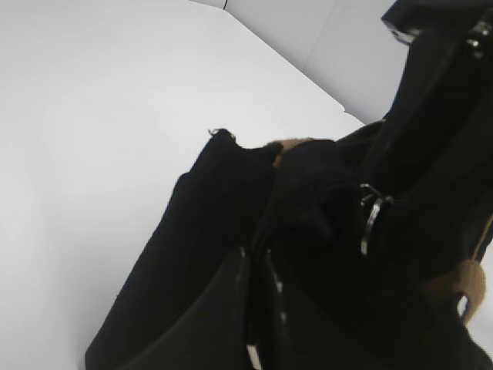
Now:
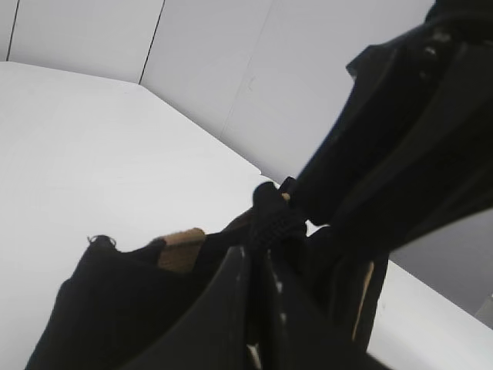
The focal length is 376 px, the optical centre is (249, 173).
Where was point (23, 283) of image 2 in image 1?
[122, 189]
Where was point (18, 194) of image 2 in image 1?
[115, 108]
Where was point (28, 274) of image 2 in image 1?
[126, 181]
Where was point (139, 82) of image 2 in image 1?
[223, 8]
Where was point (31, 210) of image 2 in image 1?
[127, 124]
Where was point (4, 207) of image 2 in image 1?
[103, 119]
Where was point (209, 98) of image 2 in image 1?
[296, 26]
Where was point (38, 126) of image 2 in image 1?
[130, 46]
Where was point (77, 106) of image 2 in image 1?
[165, 29]
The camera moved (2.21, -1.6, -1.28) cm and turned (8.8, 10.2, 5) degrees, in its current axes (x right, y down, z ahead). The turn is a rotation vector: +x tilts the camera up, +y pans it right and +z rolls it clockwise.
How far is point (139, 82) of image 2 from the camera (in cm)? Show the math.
In image 1: (223, 8)
Lens distortion: small
Corrected for the turn = (223, 8) rotated by (-8.8, -10.2, -5) degrees = (146, 75)
Shift in x = 146 - 139 = 7 px, too small to triangulate
Estimated depth ≈ 102.2 cm
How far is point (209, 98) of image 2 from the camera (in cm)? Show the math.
In image 1: (296, 26)
Lens distortion: small
Corrected for the turn = (296, 26) rotated by (-8.8, -10.2, -5) degrees = (218, 89)
Shift in x = 218 - 209 = 9 px, too small to triangulate
Estimated depth ≈ 89.7 cm
